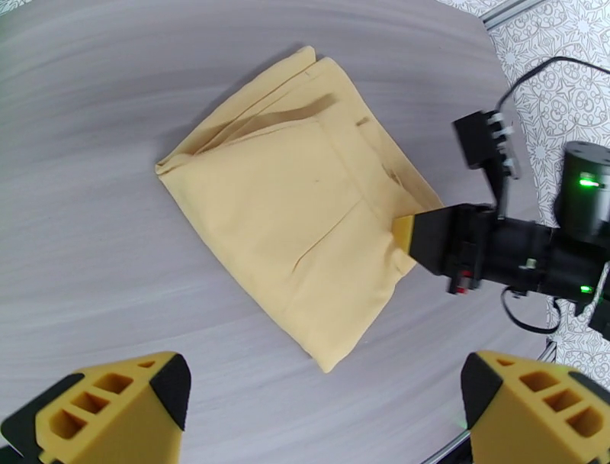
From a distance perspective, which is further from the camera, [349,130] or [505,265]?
[349,130]

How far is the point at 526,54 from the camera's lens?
45.7 centimetres

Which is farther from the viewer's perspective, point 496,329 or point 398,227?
point 496,329

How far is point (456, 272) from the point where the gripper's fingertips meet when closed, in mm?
182

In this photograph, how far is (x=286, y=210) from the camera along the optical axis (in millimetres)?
277

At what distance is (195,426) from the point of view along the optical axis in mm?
233

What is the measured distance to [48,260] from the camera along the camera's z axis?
193 millimetres

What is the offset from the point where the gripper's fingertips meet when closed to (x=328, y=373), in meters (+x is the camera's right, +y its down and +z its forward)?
(0.012, 0.097, 0.205)

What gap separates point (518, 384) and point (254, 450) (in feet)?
0.934

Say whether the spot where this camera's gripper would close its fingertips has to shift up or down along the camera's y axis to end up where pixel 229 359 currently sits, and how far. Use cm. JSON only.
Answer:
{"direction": "down", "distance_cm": 6.7}

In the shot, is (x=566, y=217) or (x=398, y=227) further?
(x=398, y=227)

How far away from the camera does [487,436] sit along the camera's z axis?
0.067 m

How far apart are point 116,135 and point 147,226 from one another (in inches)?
3.41

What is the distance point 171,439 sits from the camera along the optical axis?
75 mm

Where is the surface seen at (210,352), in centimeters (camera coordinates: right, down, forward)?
(-8.9, 10.7, 25.0)

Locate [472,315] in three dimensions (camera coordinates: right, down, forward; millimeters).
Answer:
(222, 124, 395)

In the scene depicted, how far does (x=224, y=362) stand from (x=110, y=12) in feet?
1.232

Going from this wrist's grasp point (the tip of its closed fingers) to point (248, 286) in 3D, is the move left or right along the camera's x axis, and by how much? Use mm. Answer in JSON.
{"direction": "left", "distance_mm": 57}

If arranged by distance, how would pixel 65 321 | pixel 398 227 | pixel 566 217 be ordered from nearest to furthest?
1. pixel 566 217
2. pixel 65 321
3. pixel 398 227

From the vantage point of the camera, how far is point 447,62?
1.412 ft

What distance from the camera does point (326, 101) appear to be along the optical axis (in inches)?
11.87

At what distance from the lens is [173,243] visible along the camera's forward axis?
0.246 meters

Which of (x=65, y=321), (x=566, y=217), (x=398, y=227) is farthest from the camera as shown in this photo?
(x=398, y=227)

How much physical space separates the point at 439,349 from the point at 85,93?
0.488m

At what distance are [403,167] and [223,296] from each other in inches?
9.02

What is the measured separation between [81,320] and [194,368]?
0.108 metres

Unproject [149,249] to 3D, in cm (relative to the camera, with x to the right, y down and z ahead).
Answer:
(-13.5, 1.9, 23.6)
